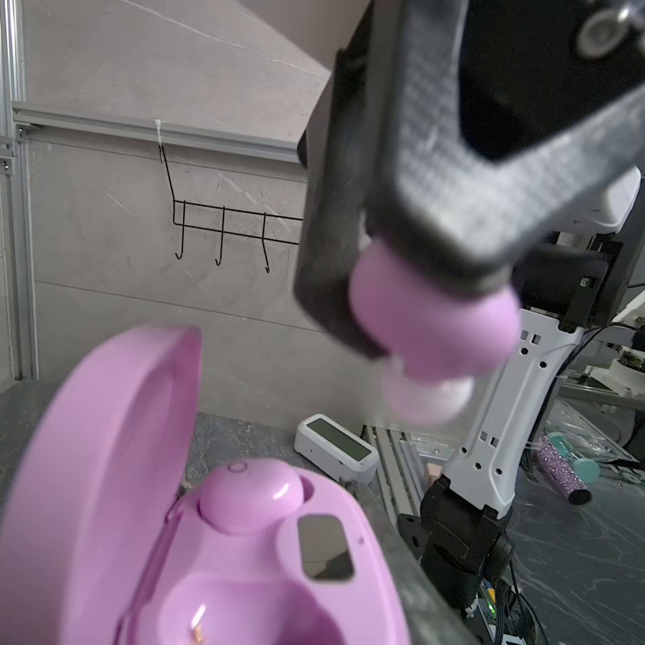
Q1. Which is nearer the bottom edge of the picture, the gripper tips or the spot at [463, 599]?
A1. The spot at [463, 599].

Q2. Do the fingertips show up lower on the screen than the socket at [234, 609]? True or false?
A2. False.

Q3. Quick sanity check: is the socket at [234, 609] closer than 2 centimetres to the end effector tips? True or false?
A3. False.

